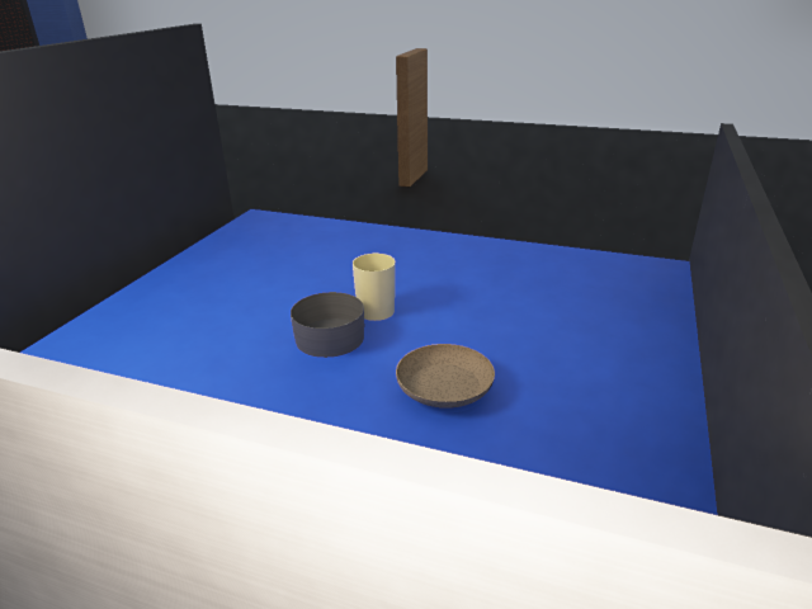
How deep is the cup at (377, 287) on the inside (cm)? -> 9.0 centimetres
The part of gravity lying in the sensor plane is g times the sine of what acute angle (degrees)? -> 61 degrees
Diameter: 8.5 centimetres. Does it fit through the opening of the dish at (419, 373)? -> Yes
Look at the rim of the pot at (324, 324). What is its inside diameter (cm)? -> 11.2 centimetres
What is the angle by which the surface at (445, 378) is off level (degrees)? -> 0 degrees
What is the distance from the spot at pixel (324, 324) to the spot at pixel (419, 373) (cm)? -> 20.9 centimetres
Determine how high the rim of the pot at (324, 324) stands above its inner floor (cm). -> 4.9 centimetres
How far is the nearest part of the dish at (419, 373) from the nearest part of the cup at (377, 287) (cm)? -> 13.7 centimetres
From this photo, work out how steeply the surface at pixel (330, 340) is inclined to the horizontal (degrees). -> 88 degrees
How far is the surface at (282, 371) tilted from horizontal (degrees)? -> 0 degrees
